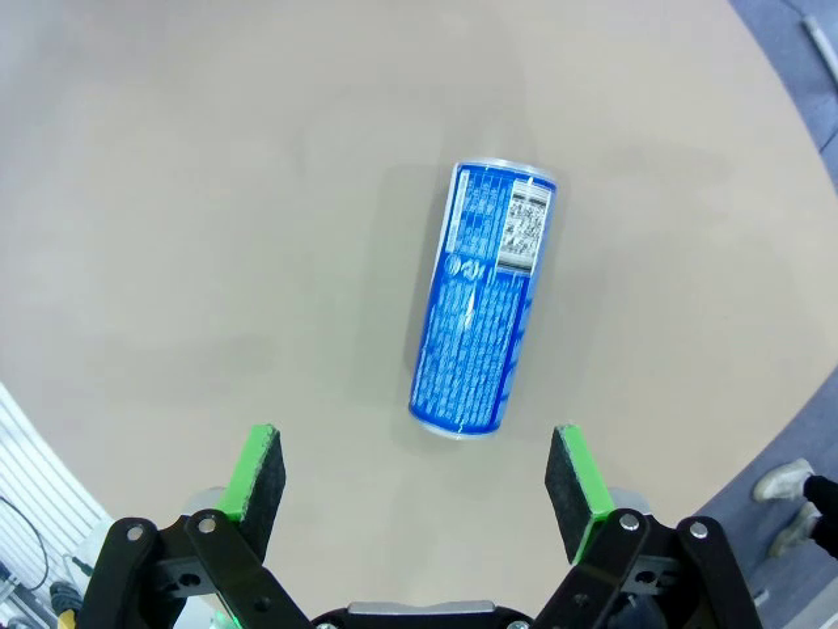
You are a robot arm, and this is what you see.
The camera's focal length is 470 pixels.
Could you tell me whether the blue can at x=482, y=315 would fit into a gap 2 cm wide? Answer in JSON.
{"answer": false}
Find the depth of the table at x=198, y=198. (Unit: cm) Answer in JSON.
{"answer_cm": 25.5}
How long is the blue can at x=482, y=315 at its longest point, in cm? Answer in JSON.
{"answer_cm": 13.5}
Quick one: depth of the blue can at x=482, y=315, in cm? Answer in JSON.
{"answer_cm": 22.2}
